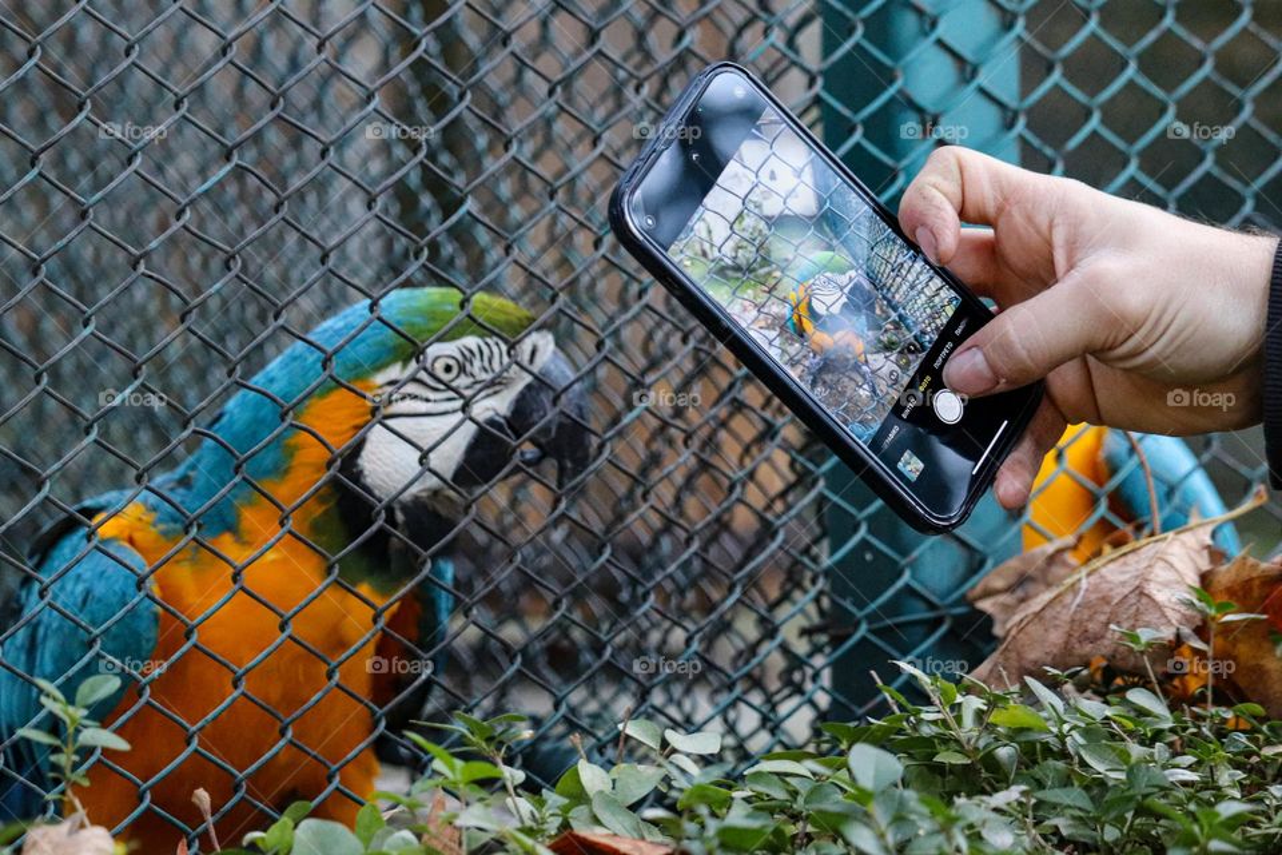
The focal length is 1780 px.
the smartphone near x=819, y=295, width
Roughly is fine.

Best guess: 6 cm.

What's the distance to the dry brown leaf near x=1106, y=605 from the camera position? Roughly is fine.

I'd say 60 cm.

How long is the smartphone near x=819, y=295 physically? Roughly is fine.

15 cm, roughly.

